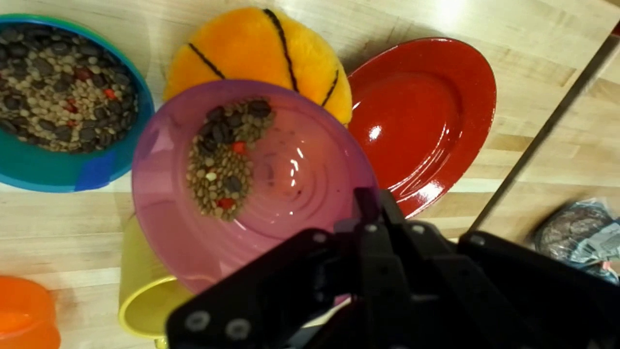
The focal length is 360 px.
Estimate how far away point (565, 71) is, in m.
0.469
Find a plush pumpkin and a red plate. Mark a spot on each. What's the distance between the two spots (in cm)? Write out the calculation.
Plush pumpkin: at (253, 45), depth ~ 22.5 cm
Red plate: at (423, 87), depth ~ 38.0 cm
Gap across the image ~ 15.7 cm
Depth gap = 38.0 - 22.5 = 15.5 cm
Distance = sqrt(gap across the image**2 + depth gap**2) = sqrt(15.7**2 + 15.5**2) = 22.1 cm
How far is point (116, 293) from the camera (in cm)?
39.7
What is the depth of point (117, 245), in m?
0.358
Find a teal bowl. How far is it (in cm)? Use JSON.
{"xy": [39, 170], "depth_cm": 24.9}
